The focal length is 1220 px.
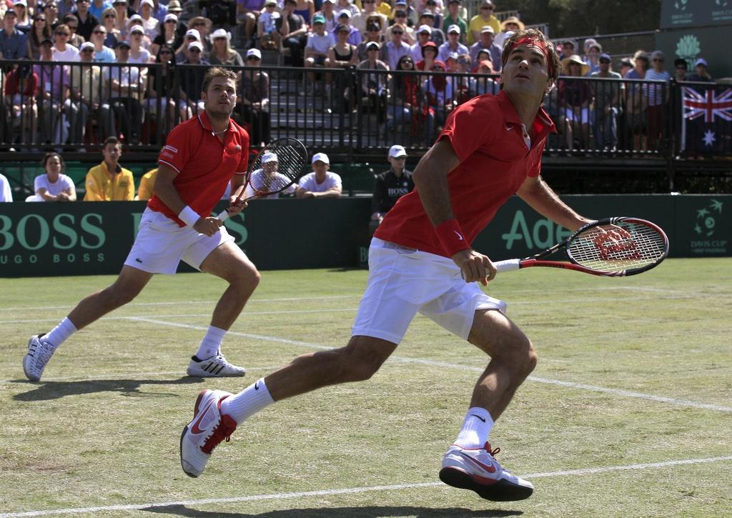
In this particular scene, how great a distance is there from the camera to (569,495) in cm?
490

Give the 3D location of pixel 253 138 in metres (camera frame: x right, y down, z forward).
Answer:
(-1.68, -1.79, 18.16)

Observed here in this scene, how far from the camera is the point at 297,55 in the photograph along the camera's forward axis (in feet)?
68.1

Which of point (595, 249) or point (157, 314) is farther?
point (157, 314)

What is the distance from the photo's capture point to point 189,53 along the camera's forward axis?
18047 millimetres

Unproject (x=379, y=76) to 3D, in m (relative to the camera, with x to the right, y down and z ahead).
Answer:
(0.22, -2.87, 19.12)

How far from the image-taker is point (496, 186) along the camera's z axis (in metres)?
5.13

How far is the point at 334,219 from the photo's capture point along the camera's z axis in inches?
685

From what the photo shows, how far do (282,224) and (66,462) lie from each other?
1161cm

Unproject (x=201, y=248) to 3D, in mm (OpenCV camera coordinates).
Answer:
(-1108, -68, 8211)

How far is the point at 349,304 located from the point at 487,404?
8.00m

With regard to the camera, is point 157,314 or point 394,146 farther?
point 394,146

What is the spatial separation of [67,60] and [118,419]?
12423 mm

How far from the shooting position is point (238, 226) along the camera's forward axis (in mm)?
16719

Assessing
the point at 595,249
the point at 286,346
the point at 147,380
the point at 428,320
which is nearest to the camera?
the point at 595,249

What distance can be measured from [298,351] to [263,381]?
427cm

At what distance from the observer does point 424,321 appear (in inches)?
444

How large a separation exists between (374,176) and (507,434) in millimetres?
13159

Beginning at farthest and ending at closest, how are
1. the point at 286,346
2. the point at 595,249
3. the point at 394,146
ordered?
the point at 394,146, the point at 286,346, the point at 595,249

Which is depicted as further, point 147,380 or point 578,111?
point 578,111

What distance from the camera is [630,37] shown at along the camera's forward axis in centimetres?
2844

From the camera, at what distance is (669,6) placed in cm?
2503

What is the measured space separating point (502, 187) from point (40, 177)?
1212 cm
